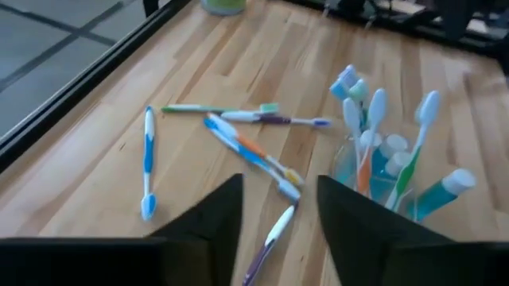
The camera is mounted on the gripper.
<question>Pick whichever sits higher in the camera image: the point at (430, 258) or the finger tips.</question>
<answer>the finger tips</answer>
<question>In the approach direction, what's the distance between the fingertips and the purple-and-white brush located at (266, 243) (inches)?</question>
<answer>5.9 inches</answer>
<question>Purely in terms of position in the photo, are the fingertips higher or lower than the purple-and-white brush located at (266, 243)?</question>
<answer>higher</answer>
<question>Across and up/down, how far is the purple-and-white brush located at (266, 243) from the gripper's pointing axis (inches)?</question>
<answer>0.1 inches right, then 6.3 inches down</answer>
